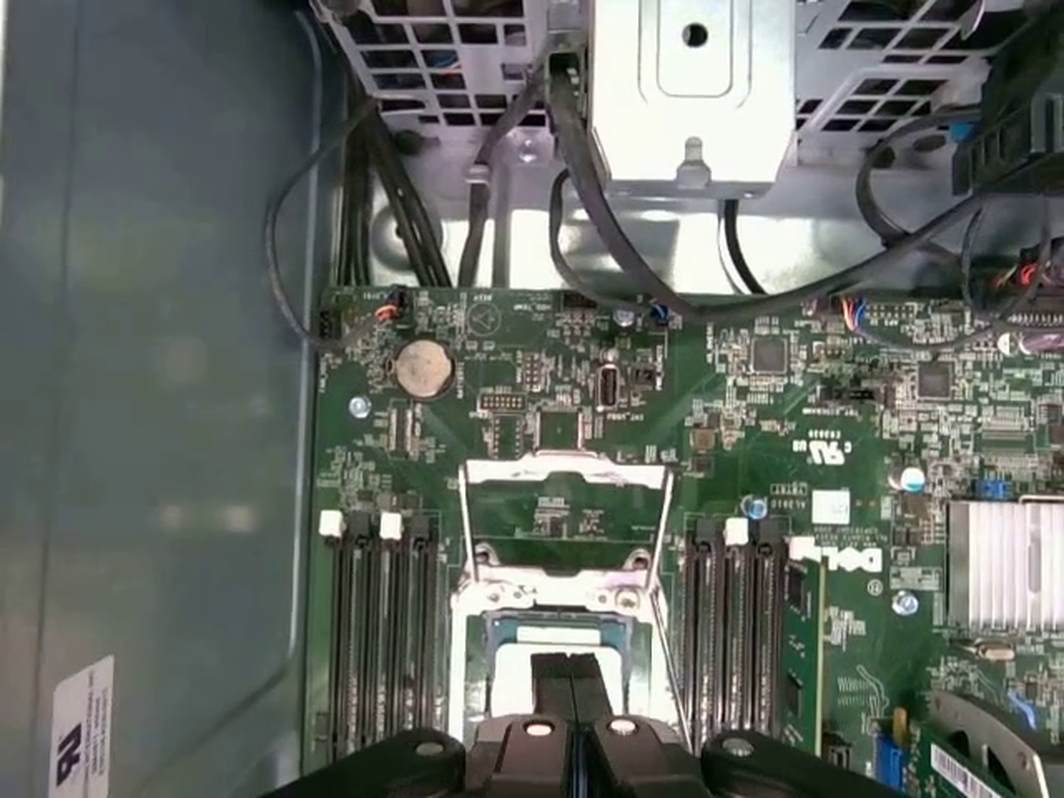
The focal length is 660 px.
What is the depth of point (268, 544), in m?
0.210
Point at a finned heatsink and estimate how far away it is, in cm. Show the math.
Location: (1006, 547)
Edge pixels: (1006, 504), (1006, 629)
Span in the image = 629 - 504 = 125 px
Real span ≈ 4.1 cm
Depth = focal length · real span / span in the image = 660 · 4.1 / 125 = 21.6 cm
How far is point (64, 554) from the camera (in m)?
0.121
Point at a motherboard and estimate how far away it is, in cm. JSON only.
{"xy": [782, 516], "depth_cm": 23.1}
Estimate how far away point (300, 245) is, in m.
0.228
